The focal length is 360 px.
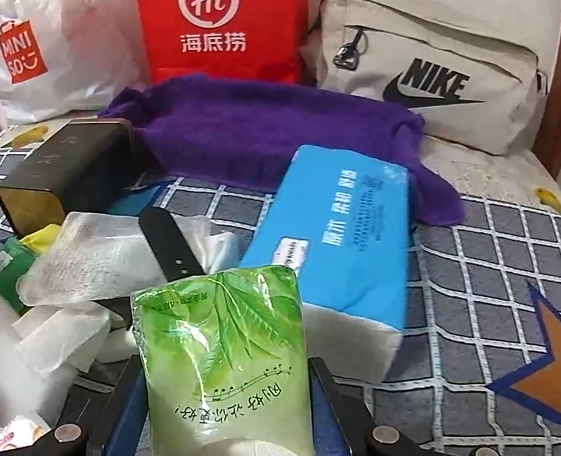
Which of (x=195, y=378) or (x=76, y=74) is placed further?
(x=76, y=74)

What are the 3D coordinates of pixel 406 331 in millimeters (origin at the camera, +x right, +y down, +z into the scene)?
(82, 63, 212)

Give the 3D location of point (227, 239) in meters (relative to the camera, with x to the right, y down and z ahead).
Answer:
(-0.029, 0.006, 0.196)

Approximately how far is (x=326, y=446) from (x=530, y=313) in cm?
24.3

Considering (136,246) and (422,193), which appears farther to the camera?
(422,193)

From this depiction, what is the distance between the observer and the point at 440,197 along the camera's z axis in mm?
298

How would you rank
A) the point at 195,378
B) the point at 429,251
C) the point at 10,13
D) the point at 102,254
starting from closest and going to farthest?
the point at 195,378 → the point at 102,254 → the point at 429,251 → the point at 10,13

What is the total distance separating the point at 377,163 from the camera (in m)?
0.26

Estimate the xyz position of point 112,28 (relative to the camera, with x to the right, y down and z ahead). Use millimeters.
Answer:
(-241, -319, 448)

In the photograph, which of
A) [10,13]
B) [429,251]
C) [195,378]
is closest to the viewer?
[195,378]

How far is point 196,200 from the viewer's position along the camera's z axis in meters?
0.31

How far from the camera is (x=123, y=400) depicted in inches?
3.02

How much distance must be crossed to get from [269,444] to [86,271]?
0.14 metres

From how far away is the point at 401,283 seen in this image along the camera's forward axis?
17.2 centimetres

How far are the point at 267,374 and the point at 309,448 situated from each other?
0.087 feet

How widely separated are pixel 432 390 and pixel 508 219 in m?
0.21

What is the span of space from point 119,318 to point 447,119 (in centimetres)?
45.8

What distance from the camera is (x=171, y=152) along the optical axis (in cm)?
32.3

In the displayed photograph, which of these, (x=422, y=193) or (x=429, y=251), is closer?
(x=429, y=251)

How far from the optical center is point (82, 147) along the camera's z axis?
26.4cm

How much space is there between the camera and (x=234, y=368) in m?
0.09

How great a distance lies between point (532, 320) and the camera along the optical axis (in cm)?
22.7

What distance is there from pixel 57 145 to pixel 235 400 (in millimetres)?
284
